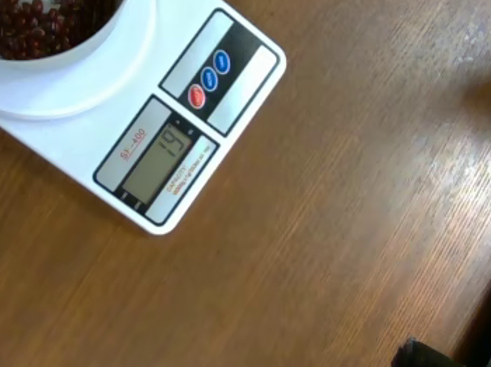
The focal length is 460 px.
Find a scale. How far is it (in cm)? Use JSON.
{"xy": [133, 116], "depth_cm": 29.3}
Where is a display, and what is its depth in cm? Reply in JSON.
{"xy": [164, 153], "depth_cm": 29.7}
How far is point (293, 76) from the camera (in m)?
0.325
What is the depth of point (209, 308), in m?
0.312
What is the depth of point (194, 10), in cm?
30.0
